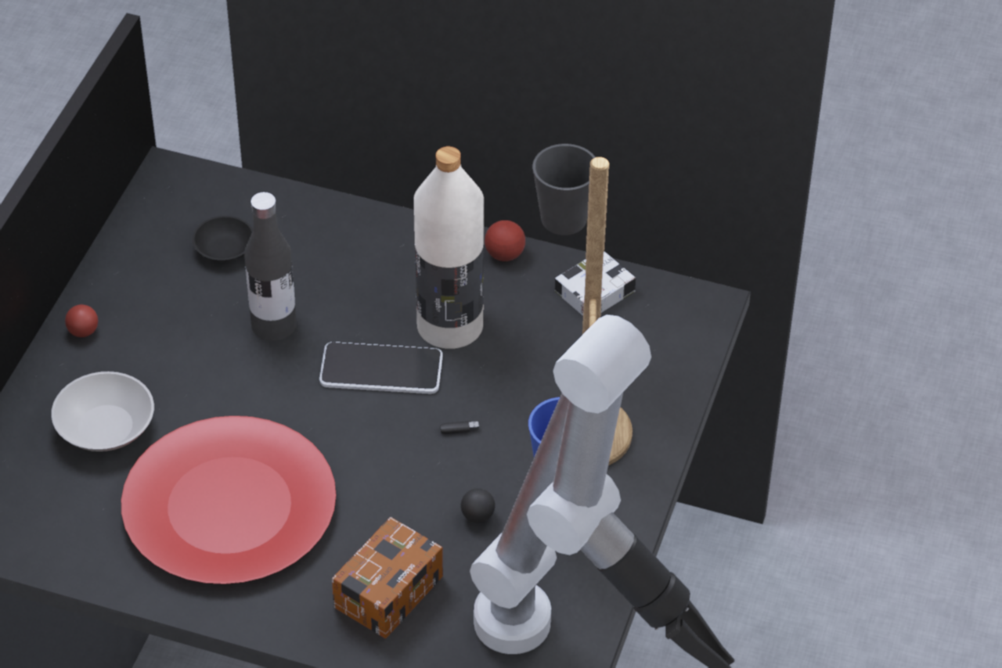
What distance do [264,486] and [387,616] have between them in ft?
0.918

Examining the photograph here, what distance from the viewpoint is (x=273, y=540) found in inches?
125.18

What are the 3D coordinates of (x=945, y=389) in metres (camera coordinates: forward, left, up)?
(4.547, -0.783, -0.099)

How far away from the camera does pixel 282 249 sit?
330.7 centimetres

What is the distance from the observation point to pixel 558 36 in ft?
12.134

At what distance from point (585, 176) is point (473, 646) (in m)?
0.601

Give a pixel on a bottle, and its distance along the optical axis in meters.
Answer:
(449, 254), 3.270 meters

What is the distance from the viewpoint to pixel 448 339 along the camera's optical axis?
11.116ft

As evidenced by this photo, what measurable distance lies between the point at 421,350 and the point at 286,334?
0.596 feet

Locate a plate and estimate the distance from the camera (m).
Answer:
(228, 499), 3.224 m

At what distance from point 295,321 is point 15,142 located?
67.20 inches

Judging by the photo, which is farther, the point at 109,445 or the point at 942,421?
the point at 942,421

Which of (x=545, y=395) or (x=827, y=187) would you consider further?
(x=827, y=187)

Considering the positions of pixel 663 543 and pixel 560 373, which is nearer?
pixel 560 373

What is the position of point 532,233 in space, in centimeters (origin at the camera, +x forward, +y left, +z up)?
(401.2, -4.9, 15.6)

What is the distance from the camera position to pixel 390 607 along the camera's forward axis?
120.26 inches

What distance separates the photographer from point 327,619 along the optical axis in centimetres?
310.6

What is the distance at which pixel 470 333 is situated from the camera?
11.135ft

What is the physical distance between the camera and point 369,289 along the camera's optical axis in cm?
347.2
